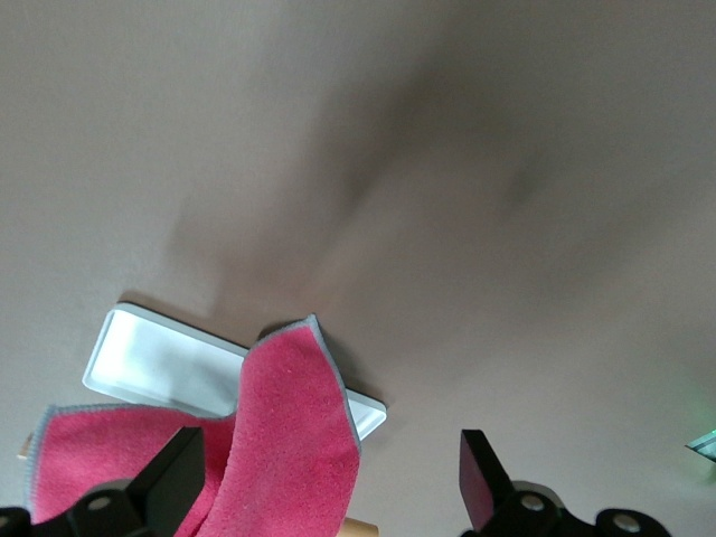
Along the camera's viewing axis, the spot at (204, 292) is 31.0 centimetres out.
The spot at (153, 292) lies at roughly 31.0 centimetres from the camera.
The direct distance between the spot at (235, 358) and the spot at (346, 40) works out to 24.8 centimetres.
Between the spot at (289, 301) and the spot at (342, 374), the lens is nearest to the spot at (289, 301).
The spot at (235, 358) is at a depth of 35.0 centimetres.
